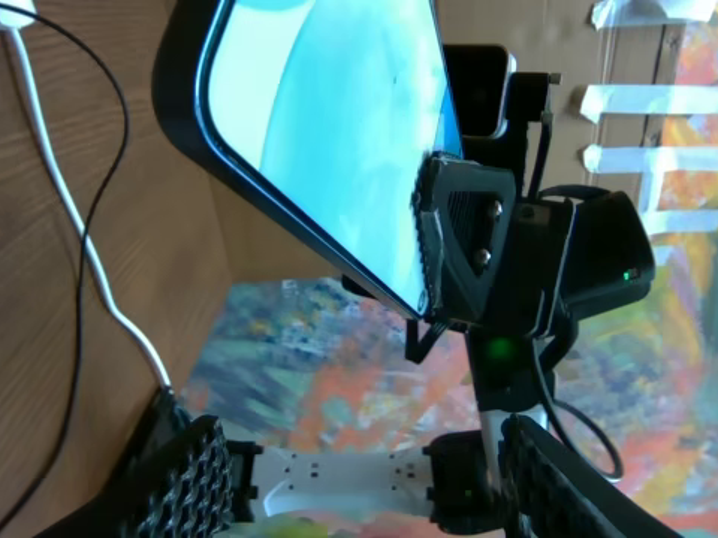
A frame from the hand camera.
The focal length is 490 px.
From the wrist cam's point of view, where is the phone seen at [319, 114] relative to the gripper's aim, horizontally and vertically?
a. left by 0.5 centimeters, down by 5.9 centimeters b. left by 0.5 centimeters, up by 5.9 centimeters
b. left by 0.5 centimeters, up by 5.9 centimeters
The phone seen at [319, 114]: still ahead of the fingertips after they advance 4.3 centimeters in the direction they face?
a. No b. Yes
a. No
